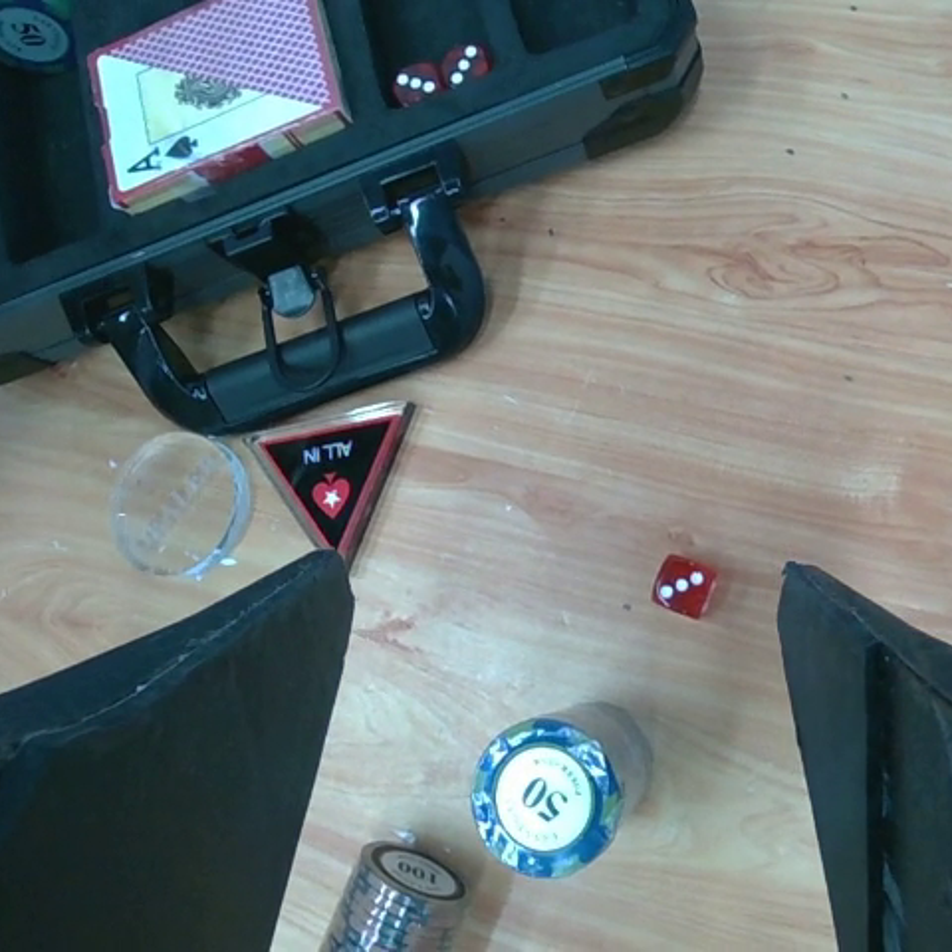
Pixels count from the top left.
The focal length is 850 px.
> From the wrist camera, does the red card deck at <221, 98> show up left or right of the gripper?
Left.
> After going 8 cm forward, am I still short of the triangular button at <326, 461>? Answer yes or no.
Yes.
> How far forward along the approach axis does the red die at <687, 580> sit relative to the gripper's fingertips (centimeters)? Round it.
7 cm.
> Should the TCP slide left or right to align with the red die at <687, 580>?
Right.
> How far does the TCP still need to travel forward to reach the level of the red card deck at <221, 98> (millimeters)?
207 mm.
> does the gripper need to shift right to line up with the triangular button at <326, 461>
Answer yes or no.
No.
